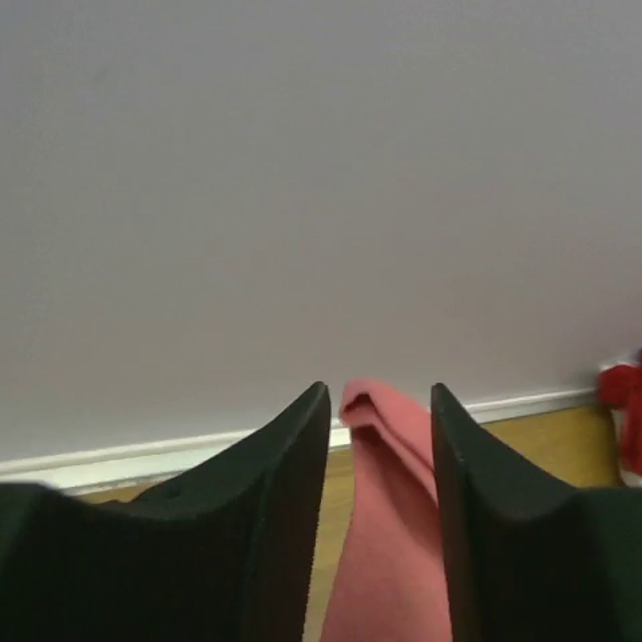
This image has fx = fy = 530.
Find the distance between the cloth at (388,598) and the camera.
18.5 cm

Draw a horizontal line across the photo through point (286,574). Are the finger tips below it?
no

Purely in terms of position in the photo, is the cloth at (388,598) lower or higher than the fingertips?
lower

